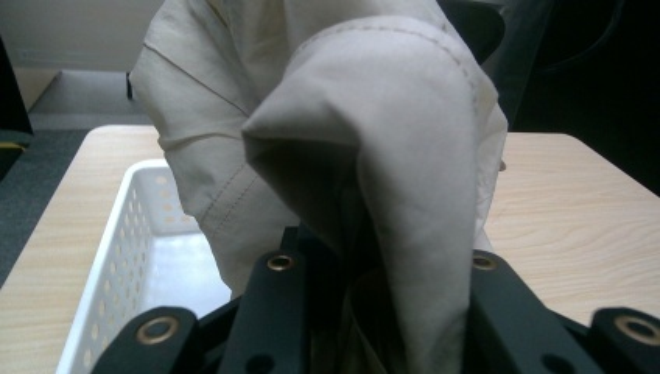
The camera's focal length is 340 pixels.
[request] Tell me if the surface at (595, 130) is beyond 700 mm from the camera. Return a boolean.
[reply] True
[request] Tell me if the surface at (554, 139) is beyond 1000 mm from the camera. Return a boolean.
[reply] False
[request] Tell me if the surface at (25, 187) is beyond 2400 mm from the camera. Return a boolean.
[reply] False
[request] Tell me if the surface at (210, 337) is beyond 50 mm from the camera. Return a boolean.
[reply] True
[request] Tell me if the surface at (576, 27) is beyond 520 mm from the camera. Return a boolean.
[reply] True
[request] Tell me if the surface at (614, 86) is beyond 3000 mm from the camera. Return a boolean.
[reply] False
